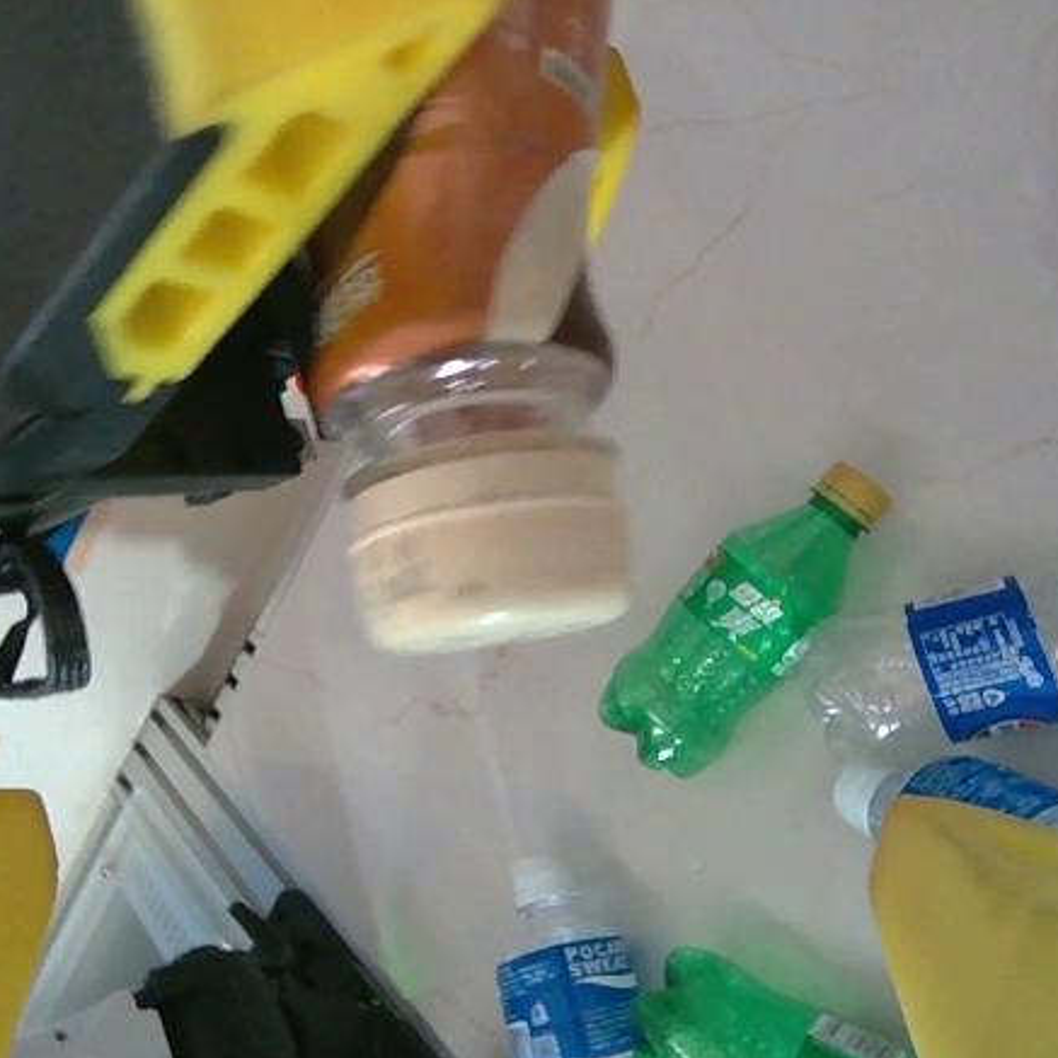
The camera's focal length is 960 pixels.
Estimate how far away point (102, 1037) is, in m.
0.422
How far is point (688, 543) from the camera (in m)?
0.502
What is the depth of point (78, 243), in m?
0.091
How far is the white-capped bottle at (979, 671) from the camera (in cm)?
35.2
